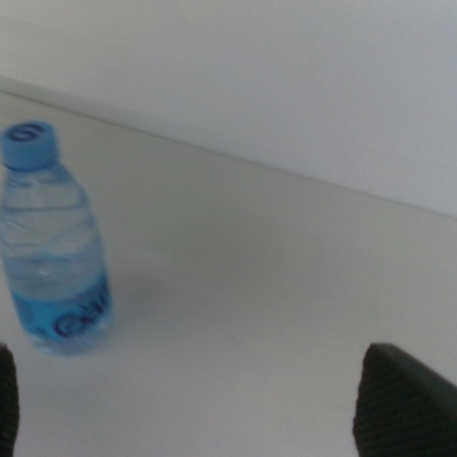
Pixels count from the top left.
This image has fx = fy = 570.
[request] Real size question: the bottle or the blue cap at (x=28, y=147), which is bigger?
[reply] The bottle
[request] which direction does the bottle have to move sideways to be centered in the pic?
[reply] Right
[request] In the image, does the bottle appear up or down from the blue cap at (x=28, y=147)?
[reply] Down
